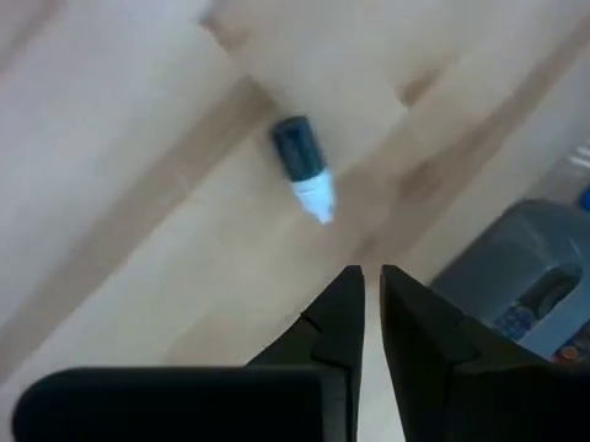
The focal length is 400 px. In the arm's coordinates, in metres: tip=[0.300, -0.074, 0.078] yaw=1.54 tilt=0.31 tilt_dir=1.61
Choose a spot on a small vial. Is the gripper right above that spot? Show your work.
Small vial: at (304, 166)
Spot straight below the gripper: (313, 206)
Error right in the image ≈ -0.005 m
Error up in the image ≈ 0.019 m
Image right, in the arm's axes = (cos(yaw), sin(yaw)) = (cos(1.54), sin(1.54)) = (0.031, 1.000)
Image up, in the arm's axes = (-sin(yaw), cos(yaw)) = (-1.000, 0.031)
Move = error right × image right + error up × image up = -0.005 × (0.031, 1.000) + 0.019 × (-1.000, 0.031) = (-0.019, -0.004) m
New position = tip + move = (0.300, -0.074) + (-0.019, -0.004) = (0.281, -0.078) m
Length of the move = √((-0.019)² + (-0.004)²) = 0.019 m
Lined up (within 0.02 m)? 0.019 < 0.02, so yes
